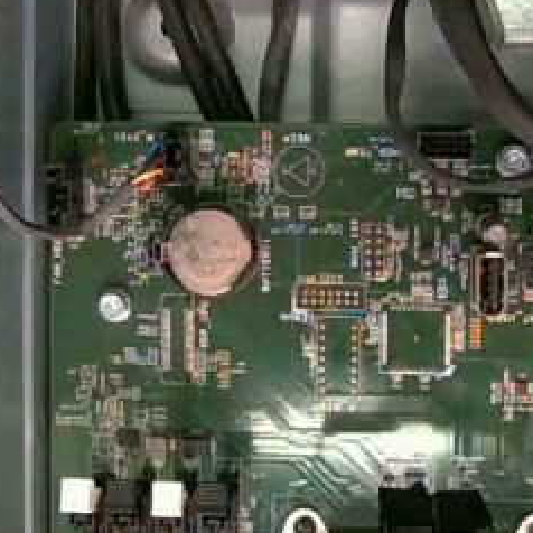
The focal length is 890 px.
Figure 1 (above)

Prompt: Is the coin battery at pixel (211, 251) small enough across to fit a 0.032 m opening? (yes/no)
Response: yes

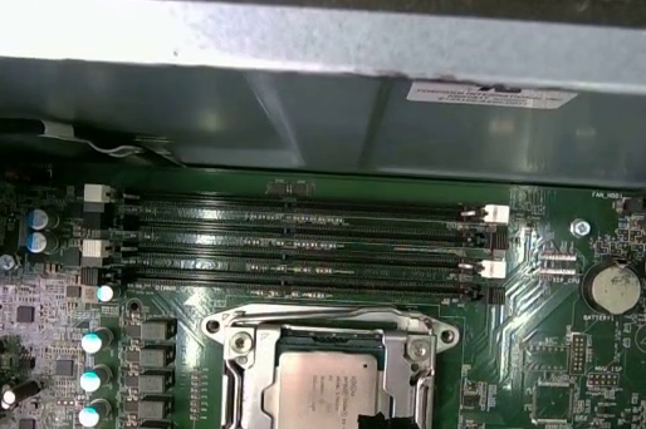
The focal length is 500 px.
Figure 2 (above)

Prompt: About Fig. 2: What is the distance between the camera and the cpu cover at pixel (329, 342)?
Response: roughly 0.197 m

